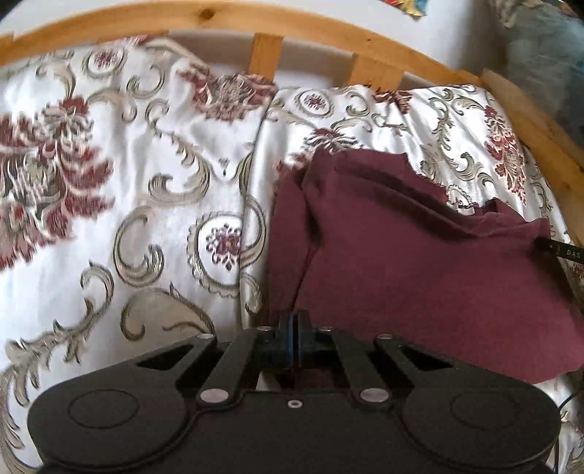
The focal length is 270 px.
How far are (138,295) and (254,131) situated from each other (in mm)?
234

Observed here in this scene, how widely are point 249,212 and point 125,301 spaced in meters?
0.125

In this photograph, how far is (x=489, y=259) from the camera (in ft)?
0.732

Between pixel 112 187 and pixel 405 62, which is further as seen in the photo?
pixel 405 62

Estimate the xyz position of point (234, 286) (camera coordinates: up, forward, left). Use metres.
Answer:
(-0.026, 0.197, 0.045)

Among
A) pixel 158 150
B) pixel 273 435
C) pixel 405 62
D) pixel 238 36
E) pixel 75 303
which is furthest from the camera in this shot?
pixel 405 62

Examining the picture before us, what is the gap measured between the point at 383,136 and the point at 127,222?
0.335 metres

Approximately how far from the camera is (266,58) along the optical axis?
365mm

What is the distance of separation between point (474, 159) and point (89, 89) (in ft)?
1.785

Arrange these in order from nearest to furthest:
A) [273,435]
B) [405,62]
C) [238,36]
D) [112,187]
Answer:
1. [273,435]
2. [112,187]
3. [238,36]
4. [405,62]

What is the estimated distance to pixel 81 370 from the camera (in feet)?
0.408

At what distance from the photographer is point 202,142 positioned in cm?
28.4

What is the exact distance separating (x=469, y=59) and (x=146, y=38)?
741 millimetres

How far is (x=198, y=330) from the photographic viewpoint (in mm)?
174

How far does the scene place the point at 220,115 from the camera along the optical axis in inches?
12.65

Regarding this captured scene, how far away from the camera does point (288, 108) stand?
0.352m

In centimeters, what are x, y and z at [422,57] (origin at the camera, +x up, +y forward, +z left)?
(40.0, 41.1, -26.0)

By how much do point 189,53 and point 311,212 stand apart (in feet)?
1.105

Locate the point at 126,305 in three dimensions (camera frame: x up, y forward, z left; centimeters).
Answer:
(-3.8, 16.6, 12.0)

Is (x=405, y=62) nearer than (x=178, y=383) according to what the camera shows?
No

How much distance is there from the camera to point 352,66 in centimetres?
41.4

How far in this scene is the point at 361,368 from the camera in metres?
0.071

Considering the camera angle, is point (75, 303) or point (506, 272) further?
point (506, 272)
